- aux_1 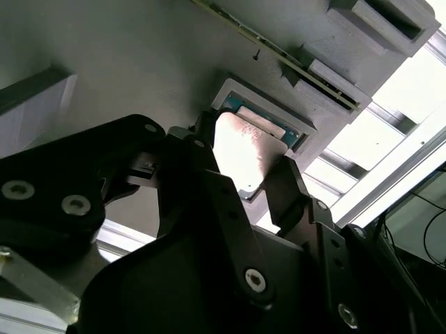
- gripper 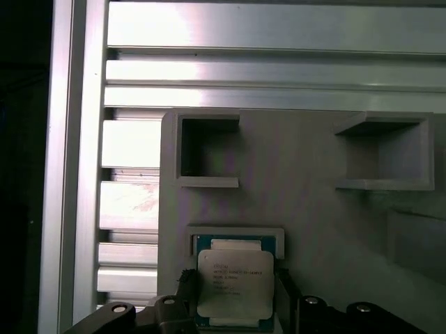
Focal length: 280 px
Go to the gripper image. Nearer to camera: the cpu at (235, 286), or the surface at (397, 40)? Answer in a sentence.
It's the cpu at (235, 286).

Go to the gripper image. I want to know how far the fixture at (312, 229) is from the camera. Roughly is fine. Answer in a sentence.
I'd estimate 169 mm.

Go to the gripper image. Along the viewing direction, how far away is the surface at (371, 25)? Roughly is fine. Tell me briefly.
178 mm from the camera.

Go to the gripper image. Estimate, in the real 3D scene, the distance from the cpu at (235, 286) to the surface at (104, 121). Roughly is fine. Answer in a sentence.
My estimate is 132 mm.

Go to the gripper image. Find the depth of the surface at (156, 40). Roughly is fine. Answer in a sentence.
It's 181 mm away.

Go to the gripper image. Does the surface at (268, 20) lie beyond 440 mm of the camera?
no

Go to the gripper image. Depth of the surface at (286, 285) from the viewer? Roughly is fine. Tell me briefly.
133 mm.

